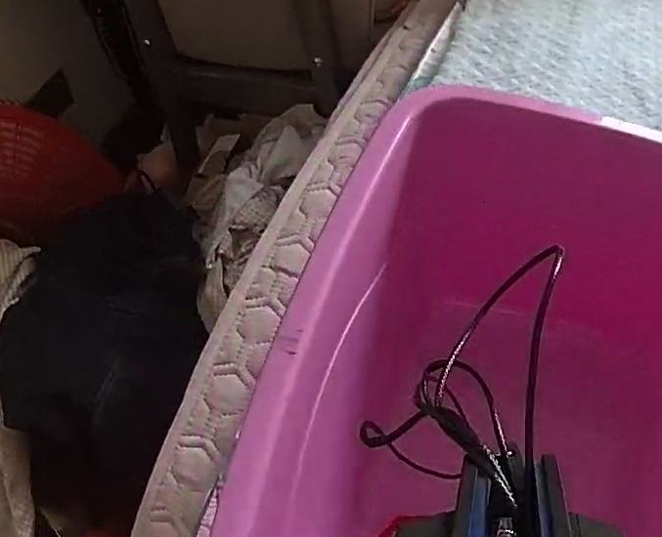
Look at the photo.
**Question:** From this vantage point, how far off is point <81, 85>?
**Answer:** About 121.0 cm

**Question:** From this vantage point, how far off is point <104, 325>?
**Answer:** About 62.5 cm

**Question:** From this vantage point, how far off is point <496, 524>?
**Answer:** About 10.6 cm

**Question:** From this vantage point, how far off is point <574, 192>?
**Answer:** About 32.6 cm

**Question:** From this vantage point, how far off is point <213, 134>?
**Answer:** About 101.3 cm

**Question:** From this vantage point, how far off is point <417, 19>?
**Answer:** About 69.0 cm

